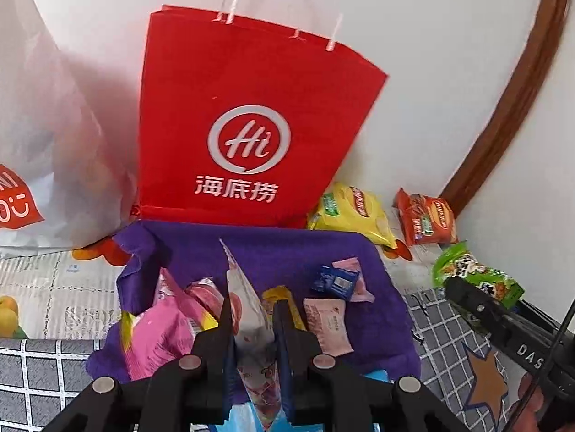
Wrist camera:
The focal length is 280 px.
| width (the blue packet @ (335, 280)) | 51 mm. |
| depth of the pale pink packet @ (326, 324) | 316 mm. |
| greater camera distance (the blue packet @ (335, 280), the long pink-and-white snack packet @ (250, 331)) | The blue packet. |
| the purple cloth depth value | 378 mm. |
